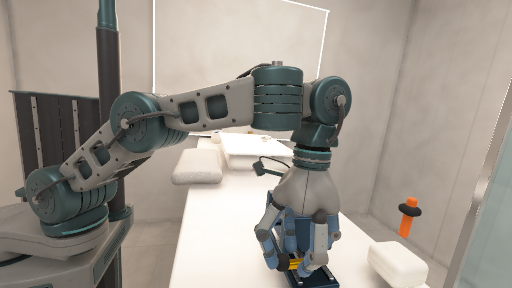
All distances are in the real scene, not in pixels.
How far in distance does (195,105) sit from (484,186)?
40.61 inches

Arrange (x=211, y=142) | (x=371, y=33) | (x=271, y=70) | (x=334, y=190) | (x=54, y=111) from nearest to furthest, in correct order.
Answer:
(x=271, y=70) → (x=334, y=190) → (x=54, y=111) → (x=211, y=142) → (x=371, y=33)

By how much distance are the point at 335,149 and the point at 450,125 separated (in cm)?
100.6

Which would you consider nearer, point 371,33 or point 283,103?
point 283,103

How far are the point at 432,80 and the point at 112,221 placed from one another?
269.2cm

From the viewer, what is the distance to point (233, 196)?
2.625 feet

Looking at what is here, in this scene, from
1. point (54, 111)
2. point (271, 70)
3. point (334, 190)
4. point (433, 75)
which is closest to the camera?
point (271, 70)

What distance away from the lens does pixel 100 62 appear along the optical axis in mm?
519

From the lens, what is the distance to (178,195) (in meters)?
2.02

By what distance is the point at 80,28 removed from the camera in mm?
1569

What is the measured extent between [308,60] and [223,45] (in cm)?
83.9

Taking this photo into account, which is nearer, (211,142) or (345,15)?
(211,142)

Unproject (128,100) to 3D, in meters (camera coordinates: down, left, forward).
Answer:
(-0.064, 0.189, 0.299)

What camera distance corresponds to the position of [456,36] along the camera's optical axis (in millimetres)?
1800

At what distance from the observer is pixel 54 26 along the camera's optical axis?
153.0 cm

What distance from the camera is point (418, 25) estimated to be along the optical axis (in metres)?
2.13

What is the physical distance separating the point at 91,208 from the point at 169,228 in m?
1.73

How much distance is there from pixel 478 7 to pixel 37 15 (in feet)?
11.36

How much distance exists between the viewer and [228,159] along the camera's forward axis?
1.09 m

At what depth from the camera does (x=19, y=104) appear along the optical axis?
1.841 feet

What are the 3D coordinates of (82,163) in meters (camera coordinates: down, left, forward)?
(0.037, 0.327, 0.380)

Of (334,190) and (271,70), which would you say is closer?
(271,70)

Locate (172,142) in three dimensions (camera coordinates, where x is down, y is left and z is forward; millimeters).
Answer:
(-3, 143, 346)
